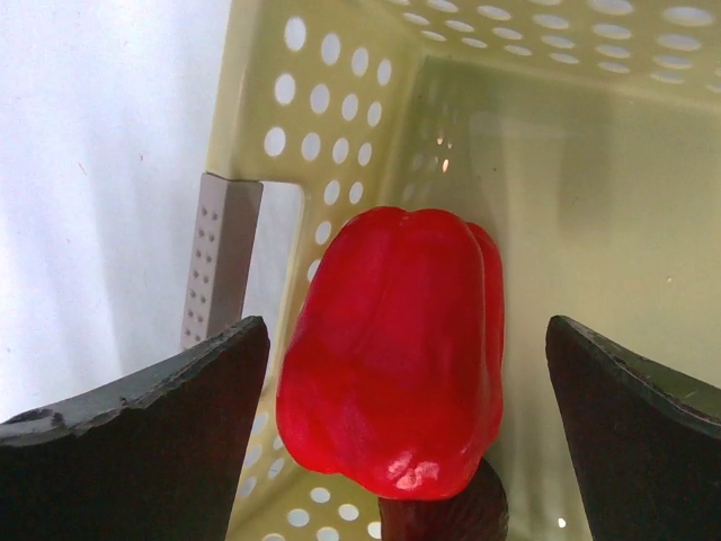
> Judging by depth only, is the spot at pixel 335,477 nearer to the viewer than the spot at pixel 202,313? True or false?
False.
> At which pixel can you see a red pepper, and how far away, in inches?
394,349, 5 inches
> The spot at pixel 64,205 from the spot at pixel 313,79, distance? (Unit: inches) Roughly is fine.
9 inches.
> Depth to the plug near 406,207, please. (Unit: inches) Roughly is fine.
Not in view.
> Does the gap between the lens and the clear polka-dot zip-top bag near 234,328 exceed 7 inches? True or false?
Clear polka-dot zip-top bag not found.
